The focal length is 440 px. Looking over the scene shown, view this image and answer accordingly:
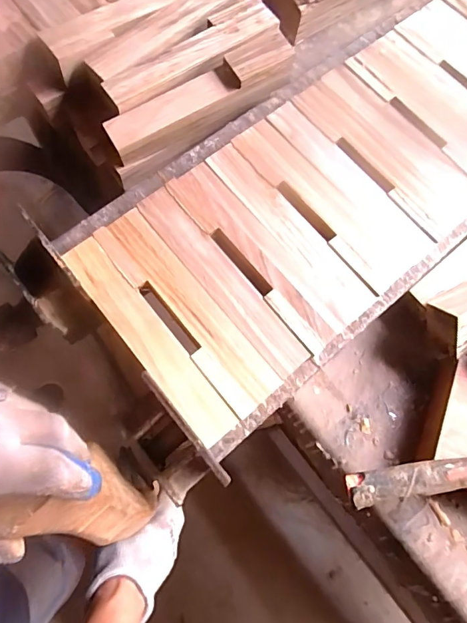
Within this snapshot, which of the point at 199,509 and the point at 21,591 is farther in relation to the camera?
the point at 199,509

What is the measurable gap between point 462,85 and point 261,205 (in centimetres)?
32.6

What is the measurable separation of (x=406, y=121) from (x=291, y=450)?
83.1 centimetres

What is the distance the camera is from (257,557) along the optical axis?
1.200 meters

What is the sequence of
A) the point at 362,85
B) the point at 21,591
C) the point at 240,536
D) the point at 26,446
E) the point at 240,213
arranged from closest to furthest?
1. the point at 26,446
2. the point at 240,213
3. the point at 362,85
4. the point at 21,591
5. the point at 240,536

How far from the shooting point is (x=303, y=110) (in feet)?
1.766

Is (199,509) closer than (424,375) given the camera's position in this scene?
No

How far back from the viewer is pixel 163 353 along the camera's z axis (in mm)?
459

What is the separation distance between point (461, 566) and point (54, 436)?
469 millimetres

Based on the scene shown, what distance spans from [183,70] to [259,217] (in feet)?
0.737

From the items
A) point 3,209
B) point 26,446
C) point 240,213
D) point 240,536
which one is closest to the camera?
point 26,446

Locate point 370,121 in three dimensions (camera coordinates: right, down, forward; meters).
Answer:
(0.171, -0.238, 0.539)

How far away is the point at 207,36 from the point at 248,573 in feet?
3.959

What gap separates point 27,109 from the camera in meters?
0.599

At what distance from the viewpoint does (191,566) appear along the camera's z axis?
118.0cm

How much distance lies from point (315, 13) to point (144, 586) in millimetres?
779

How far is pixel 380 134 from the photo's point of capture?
0.534m

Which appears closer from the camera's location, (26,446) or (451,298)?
(26,446)

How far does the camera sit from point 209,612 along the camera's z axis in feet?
3.822

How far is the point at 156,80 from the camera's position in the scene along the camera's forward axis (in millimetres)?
533

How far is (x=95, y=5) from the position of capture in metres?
0.555

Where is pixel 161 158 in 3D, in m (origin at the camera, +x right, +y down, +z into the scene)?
(-0.098, -0.209, 0.584)

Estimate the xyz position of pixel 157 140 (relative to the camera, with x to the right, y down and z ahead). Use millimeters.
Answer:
(-97, -219, 547)
